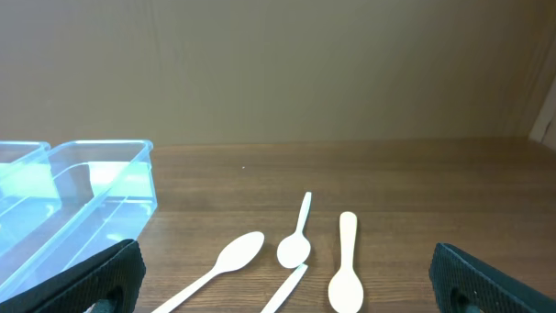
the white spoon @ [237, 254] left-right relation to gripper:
left
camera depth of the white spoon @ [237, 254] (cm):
34.3
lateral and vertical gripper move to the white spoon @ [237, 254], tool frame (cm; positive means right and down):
(-5.8, 18.4)
